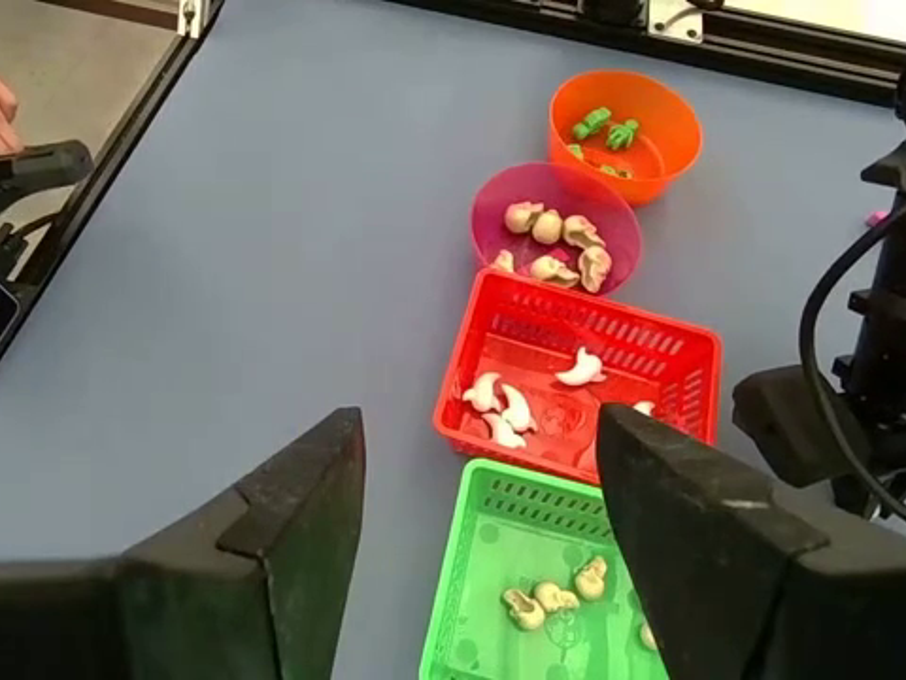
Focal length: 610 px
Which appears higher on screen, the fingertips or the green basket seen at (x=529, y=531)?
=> the fingertips
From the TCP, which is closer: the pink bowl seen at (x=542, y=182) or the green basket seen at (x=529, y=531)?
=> green basket
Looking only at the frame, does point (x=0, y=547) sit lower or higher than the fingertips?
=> lower
